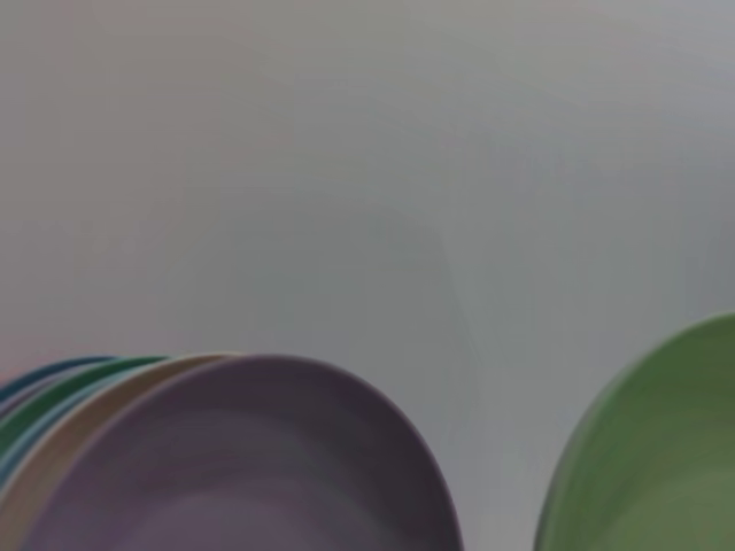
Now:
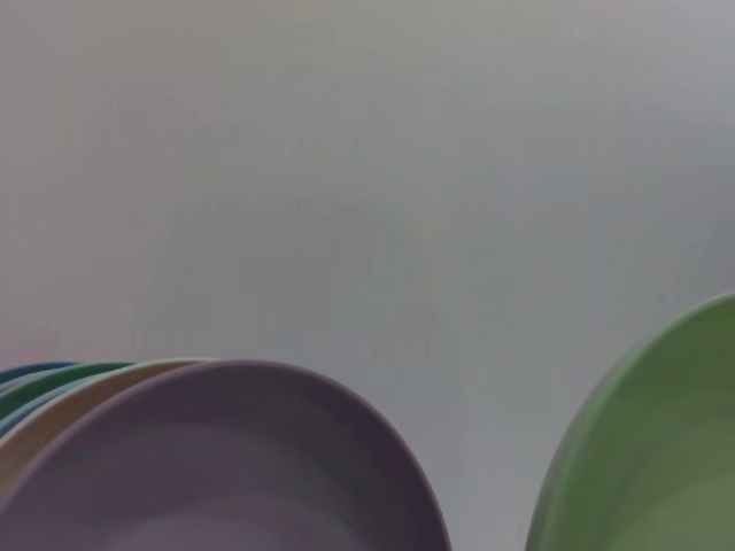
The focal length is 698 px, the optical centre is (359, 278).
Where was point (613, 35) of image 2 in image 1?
[634, 57]
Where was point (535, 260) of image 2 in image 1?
[553, 272]
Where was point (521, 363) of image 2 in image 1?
[538, 370]
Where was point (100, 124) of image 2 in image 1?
[148, 138]
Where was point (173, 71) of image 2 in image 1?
[216, 90]
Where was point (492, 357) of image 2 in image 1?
[509, 364]
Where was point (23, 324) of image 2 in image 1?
[74, 321]
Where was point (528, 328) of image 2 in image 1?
[545, 337]
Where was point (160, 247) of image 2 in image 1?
[199, 252]
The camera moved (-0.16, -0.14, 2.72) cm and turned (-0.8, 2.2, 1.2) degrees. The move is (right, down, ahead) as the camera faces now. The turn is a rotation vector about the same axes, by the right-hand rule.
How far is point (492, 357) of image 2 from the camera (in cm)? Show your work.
Match in image 1: (509, 364)
Lens distortion: small
With the camera's turn undone = (509, 364) rotated by (0.8, -2.2, -1.2) degrees = (483, 351)
Parallax in x = 483 - 492 = -9 px, too small to triangulate
Depth by eye ≈ 47.1 cm
